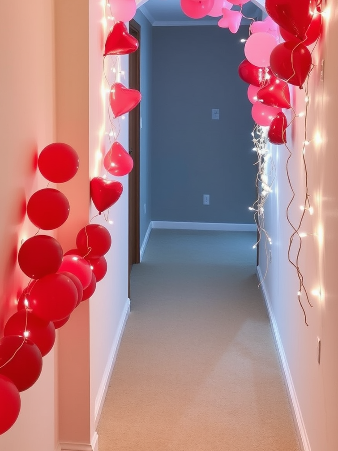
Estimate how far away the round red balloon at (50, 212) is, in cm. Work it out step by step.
Edge pixels: (26, 209), (69, 209)
Actual size ≈ 13.5 cm
Size in the image = 69 - 26 = 43 px
Focal length ≈ 580 px
Depth = focal length × actual size / size in the image = 580 × 13.5 / 43 = 182.1 cm
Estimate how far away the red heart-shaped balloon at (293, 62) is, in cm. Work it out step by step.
Edge pixels: (294, 41), (294, 85)
Actual size ≈ 16.8 cm
Size in the image = 85 - 41 = 44 px
Depth = focal length × actual size / size in the image = 580 × 16.8 / 44 = 221.5 cm
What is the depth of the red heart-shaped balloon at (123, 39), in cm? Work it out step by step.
Edge pixels: (104, 44), (138, 44)
Actual size ≈ 15.6 cm
Size in the image = 138 - 104 = 34 px
Depth = focal length × actual size / size in the image = 580 × 15.6 / 34 = 266.1 cm
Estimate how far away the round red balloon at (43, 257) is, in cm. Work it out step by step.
Edge pixels: (37, 235), (37, 279)
Actual size ≈ 13.4 cm
Size in the image = 279 - 235 = 44 px
Depth = focal length × actual size / size in the image = 580 × 13.4 / 44 = 176.6 cm
